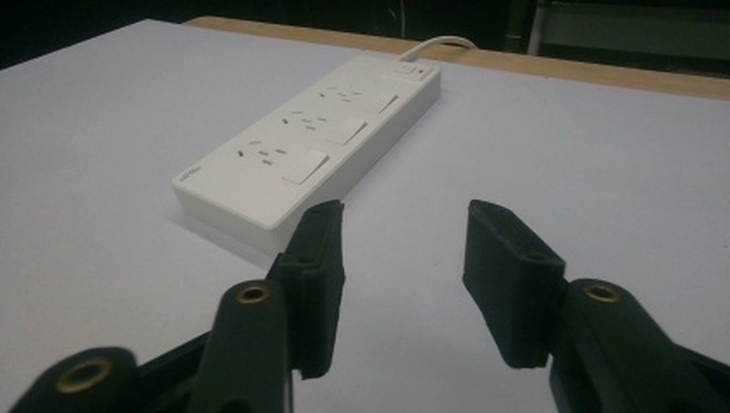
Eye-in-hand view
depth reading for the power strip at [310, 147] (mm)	242
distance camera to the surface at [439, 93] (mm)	331
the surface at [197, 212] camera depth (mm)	227
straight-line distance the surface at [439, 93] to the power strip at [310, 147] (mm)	148
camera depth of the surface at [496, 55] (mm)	443
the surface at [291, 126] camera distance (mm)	262
